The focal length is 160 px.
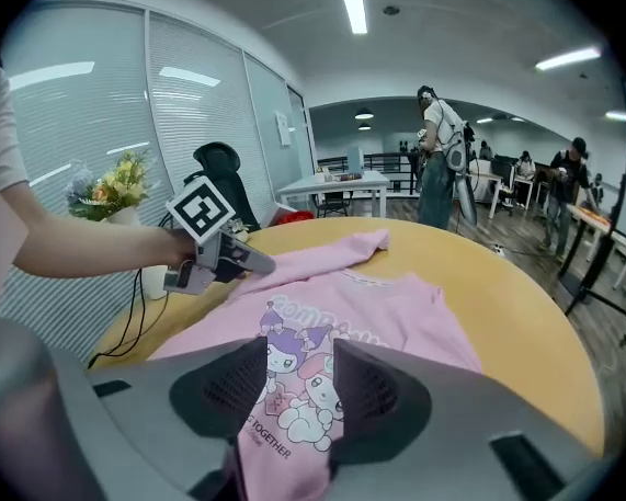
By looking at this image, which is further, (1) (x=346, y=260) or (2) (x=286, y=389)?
(1) (x=346, y=260)

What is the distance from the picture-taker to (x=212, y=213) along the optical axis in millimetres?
191

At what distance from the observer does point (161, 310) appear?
10.90 inches

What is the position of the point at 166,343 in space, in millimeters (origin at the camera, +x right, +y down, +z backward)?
(-229, 145, -180)

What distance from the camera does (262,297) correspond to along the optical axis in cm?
25.4

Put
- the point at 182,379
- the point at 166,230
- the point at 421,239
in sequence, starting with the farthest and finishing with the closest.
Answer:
1. the point at 421,239
2. the point at 166,230
3. the point at 182,379

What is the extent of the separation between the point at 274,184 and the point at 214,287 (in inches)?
69.24

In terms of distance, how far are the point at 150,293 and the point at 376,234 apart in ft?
1.909

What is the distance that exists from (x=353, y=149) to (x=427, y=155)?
0.732m

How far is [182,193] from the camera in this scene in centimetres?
16.9

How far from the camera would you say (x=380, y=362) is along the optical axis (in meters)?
0.069

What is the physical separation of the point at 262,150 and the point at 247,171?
0.410m

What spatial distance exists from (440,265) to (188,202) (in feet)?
1.423

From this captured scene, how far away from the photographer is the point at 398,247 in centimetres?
36.9

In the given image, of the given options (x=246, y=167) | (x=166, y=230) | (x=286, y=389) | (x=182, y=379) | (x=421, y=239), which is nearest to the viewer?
(x=182, y=379)

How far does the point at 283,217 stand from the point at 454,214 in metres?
2.988

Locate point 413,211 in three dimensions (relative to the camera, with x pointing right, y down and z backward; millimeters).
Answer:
(1792, -709, -2686)

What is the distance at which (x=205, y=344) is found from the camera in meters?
0.184

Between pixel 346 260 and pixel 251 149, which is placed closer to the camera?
pixel 346 260

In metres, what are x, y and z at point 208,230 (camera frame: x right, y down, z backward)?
(-0.133, -0.027, -0.189)

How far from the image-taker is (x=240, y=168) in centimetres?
128.7

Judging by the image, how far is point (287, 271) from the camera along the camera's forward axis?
303 mm

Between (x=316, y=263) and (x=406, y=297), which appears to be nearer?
(x=406, y=297)
